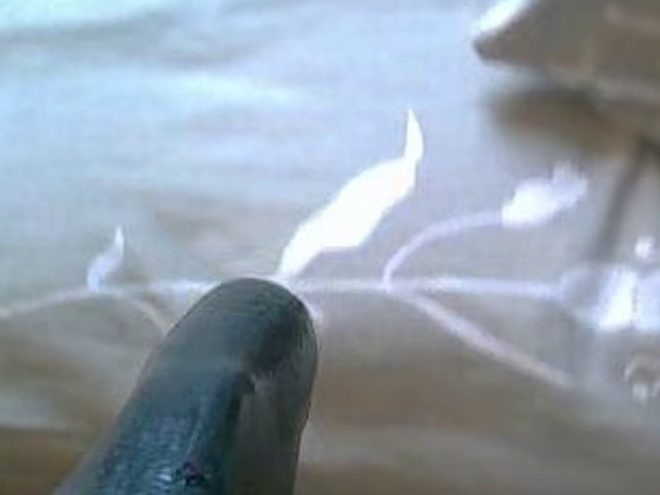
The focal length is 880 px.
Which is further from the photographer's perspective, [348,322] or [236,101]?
[236,101]

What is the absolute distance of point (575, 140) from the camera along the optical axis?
286 millimetres

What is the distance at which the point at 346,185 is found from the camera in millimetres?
300

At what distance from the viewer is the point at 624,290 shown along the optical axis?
0.271 meters

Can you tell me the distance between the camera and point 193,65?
32.6 centimetres

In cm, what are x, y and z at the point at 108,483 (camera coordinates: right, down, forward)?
(-1.6, 1.7, 6.4)

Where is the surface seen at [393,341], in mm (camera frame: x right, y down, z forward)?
(21, 31, 286)

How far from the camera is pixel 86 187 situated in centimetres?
32.1

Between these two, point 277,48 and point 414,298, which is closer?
point 414,298

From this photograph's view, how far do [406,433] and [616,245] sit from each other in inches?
3.79

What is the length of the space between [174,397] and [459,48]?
0.836 ft

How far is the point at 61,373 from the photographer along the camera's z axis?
317 mm

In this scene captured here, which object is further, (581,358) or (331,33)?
(331,33)

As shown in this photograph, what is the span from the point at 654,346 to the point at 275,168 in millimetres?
143

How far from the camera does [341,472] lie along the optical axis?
0.308 meters

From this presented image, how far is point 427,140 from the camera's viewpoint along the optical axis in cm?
29.8

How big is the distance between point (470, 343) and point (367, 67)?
0.106 meters

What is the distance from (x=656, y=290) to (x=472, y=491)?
96 millimetres

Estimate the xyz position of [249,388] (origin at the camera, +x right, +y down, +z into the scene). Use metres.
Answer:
(-0.007, 0.012, 0.075)

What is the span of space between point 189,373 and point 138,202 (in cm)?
24.7

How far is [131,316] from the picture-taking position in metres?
0.308
